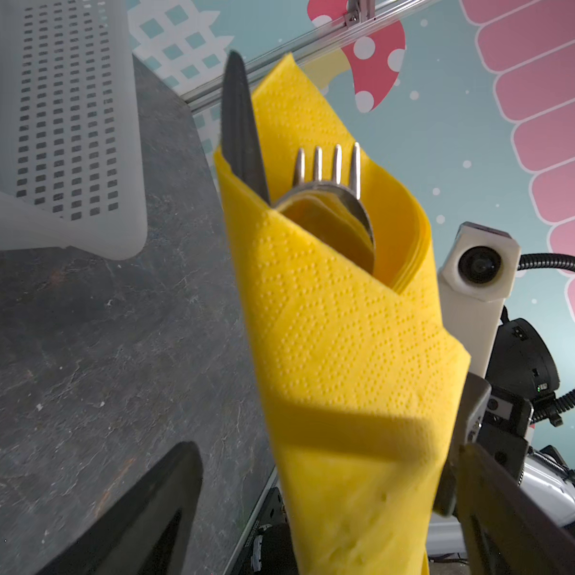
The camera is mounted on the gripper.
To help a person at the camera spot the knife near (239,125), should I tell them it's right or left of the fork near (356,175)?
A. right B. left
B.
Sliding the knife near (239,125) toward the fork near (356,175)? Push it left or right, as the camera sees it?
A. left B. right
B.
